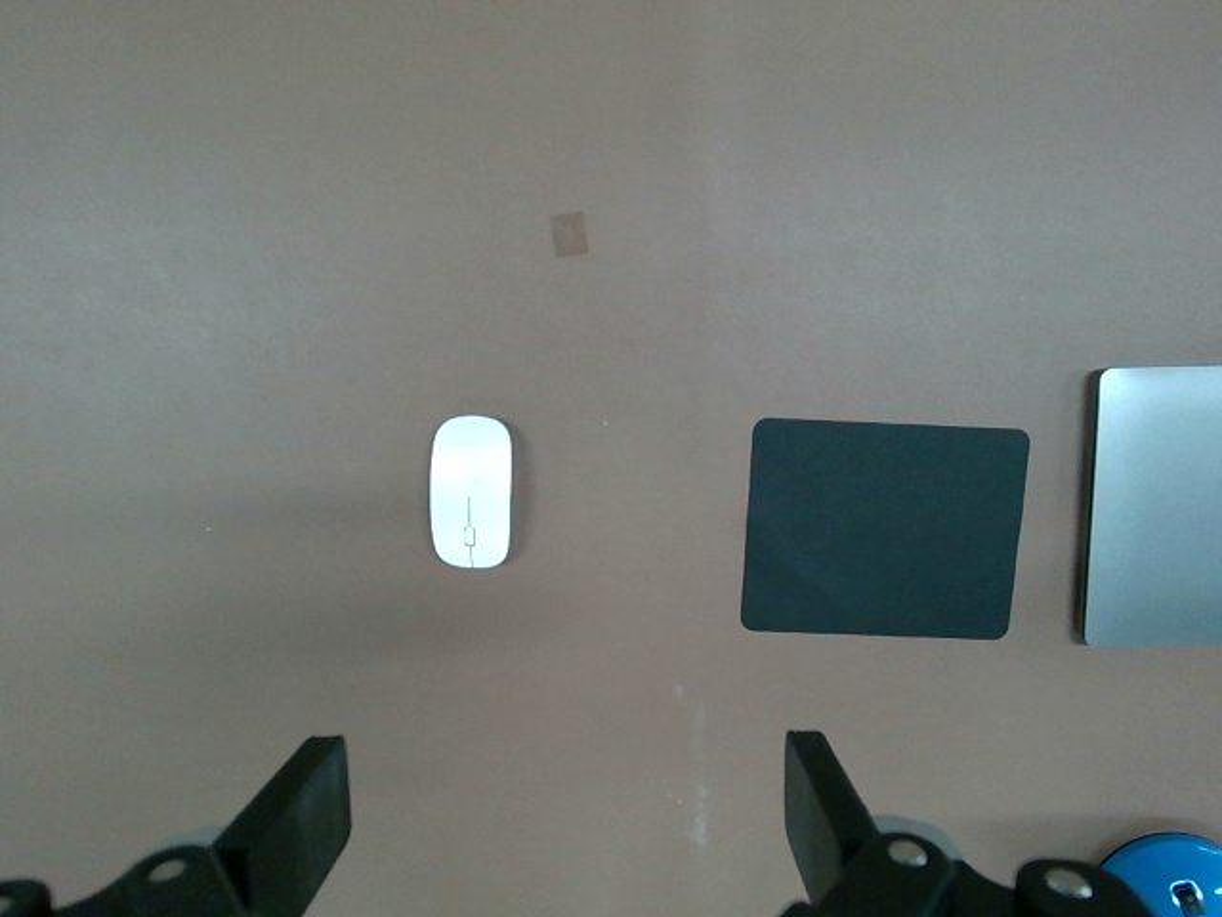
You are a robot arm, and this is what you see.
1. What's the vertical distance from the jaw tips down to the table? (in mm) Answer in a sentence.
The drop is 386mm.
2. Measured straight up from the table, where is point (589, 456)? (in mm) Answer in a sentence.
It's 0mm up.
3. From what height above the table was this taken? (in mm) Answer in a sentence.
The camera is at 541mm.
